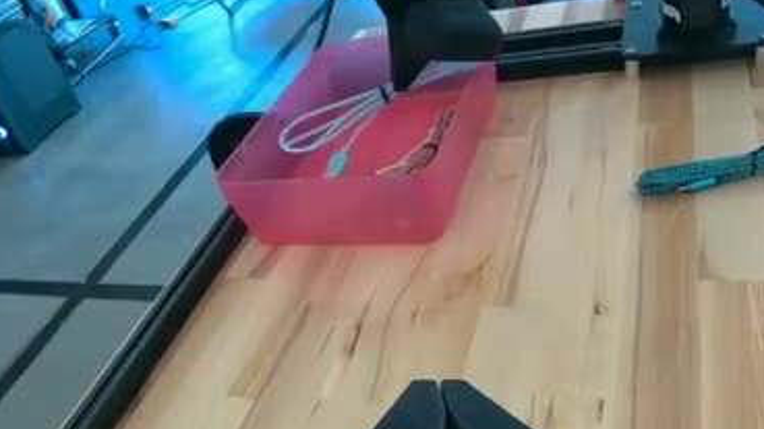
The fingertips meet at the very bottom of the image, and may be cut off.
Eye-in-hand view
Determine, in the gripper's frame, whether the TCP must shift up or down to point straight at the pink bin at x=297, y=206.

down

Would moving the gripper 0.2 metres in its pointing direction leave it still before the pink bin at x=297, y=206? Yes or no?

yes

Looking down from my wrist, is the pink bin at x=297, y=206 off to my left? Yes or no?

yes

